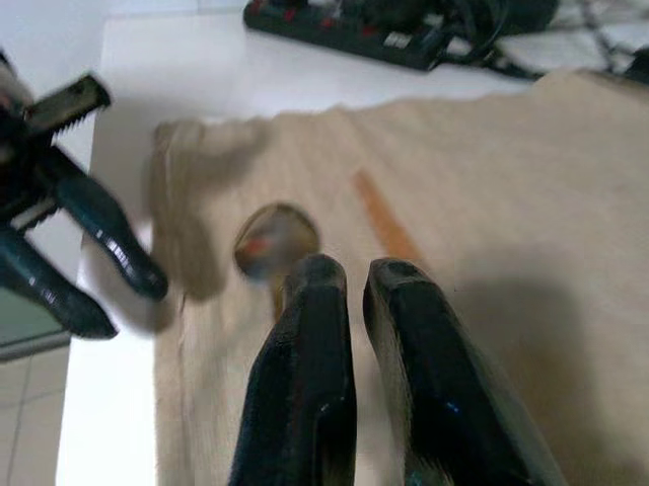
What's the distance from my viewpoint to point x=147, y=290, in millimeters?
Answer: 142 mm
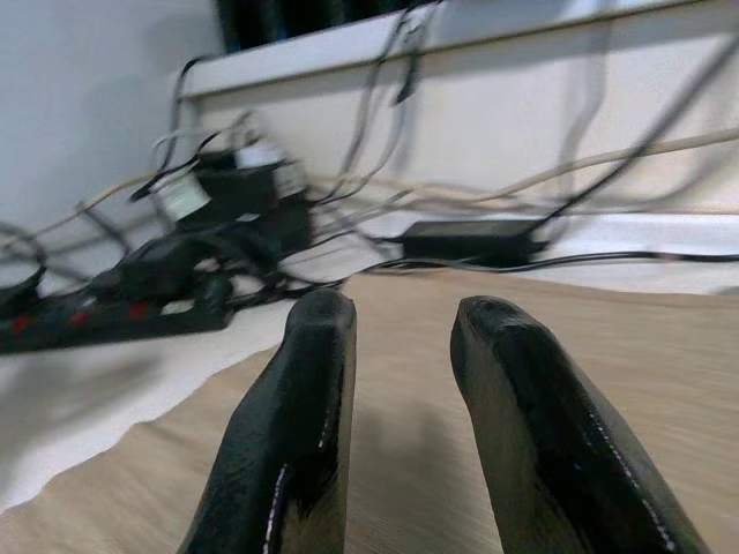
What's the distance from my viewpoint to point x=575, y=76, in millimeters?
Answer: 386 mm
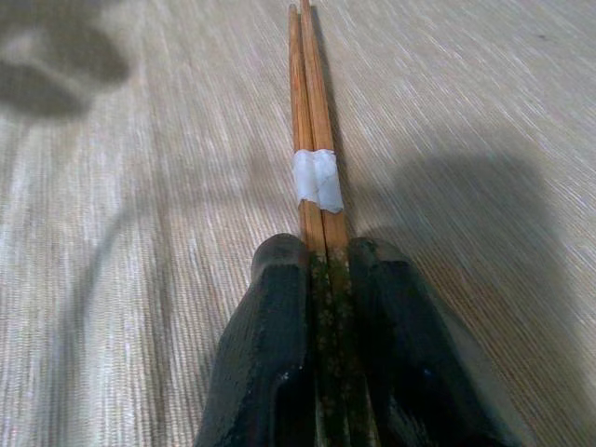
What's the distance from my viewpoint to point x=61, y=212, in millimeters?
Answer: 121 mm
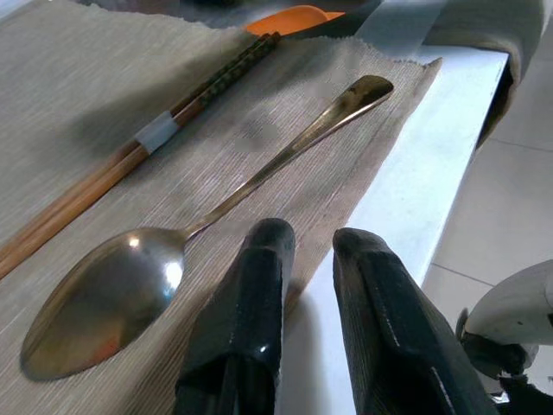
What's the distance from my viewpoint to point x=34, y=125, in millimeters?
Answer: 214 mm
